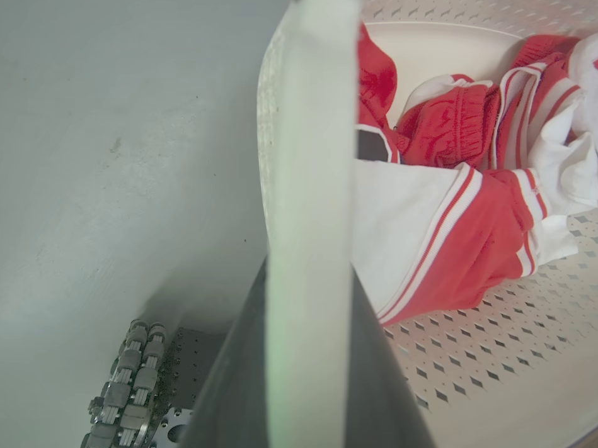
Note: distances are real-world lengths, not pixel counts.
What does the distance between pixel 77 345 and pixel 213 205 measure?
0.836ft

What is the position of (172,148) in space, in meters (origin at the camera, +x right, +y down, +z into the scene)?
(-0.150, -0.091, 0.374)

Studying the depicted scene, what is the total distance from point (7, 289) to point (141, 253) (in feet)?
0.52

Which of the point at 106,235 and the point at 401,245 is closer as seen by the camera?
the point at 401,245

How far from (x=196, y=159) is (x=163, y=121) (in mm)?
57

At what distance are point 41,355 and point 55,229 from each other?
0.566 ft

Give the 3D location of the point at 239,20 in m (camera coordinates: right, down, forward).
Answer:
(-0.069, -0.237, 0.350)

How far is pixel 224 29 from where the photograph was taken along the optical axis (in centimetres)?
35.1

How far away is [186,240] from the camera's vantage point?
0.41m

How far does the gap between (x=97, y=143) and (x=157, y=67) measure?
11.0 cm

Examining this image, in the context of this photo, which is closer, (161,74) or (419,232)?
(419,232)

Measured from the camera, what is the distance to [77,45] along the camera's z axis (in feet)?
1.08

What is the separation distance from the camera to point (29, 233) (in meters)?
0.36

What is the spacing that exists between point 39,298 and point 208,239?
0.21 m

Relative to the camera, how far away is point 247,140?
388mm

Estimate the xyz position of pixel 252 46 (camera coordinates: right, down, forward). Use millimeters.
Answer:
(-55, -208, 356)

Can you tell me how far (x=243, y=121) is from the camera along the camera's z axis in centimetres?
38.1

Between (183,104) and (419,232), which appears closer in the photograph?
(419,232)

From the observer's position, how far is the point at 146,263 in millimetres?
403

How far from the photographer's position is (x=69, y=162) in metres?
0.35

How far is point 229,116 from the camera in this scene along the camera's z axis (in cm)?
37.7
